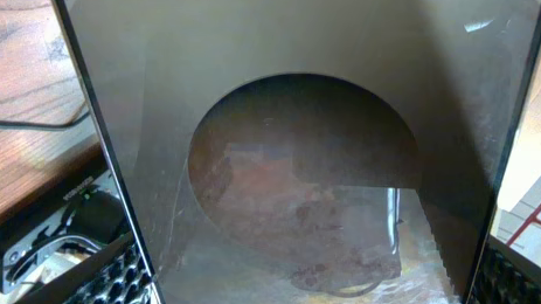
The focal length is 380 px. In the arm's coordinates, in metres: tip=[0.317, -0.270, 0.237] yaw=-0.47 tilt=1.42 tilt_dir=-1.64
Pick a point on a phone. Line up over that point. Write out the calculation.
Phone: pixel (304, 41)
Spot straight below the gripper: (305, 252)
Error right in the image ≈ 0.044 m
Error up in the image ≈ 0.031 m
Image right, in the arm's axes = (cos(yaw), sin(yaw)) = (cos(-0.47), sin(-0.47)) = (0.892, -0.453)
Image up, in the arm's axes = (-sin(yaw), cos(yaw)) = (0.453, 0.892)
Move = error right × image right + error up × image up = 0.044 × (0.892, -0.453) + 0.031 × (0.453, 0.892) = (0.053, 0.008) m
New position = tip + move = (0.317, -0.270) + (0.053, 0.008) = (0.370, -0.262) m
Length of the move = √(0.053² + 0.008²) = 0.054 m
Lined up to begin with (within 0.02 m)? 0.054 ≥ 0.02, so no
